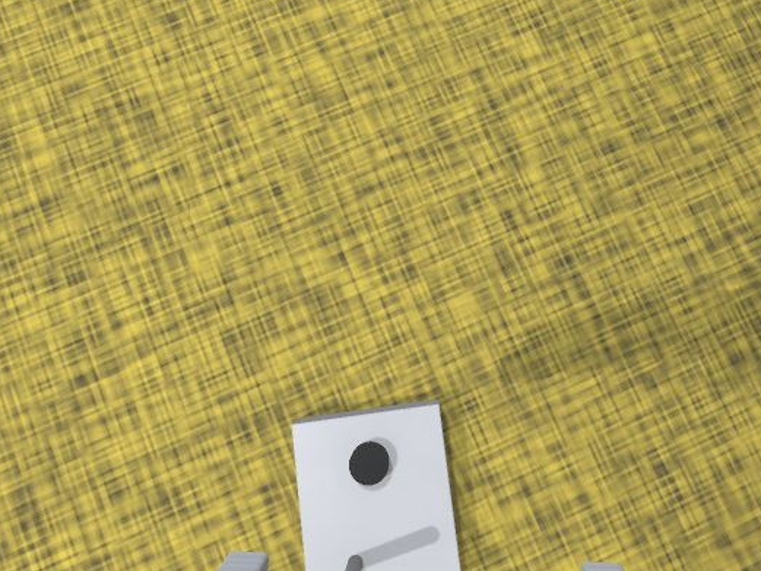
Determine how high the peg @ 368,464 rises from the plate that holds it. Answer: 8 mm
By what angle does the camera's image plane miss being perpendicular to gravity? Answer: 6 degrees
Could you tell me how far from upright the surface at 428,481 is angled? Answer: 90 degrees
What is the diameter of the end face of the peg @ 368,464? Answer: 19 mm
